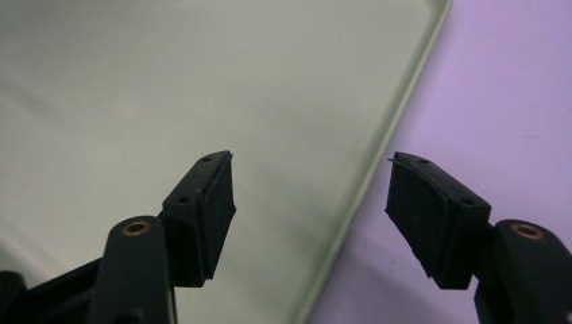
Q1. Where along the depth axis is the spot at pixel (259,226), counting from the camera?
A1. 149 mm

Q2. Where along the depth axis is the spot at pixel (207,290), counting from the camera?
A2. 140 mm

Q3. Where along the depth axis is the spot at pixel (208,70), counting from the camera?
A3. 193 mm

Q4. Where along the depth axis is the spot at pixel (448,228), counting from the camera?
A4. 73 mm

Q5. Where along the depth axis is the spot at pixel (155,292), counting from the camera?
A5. 52 mm

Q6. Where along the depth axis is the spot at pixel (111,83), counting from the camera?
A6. 199 mm

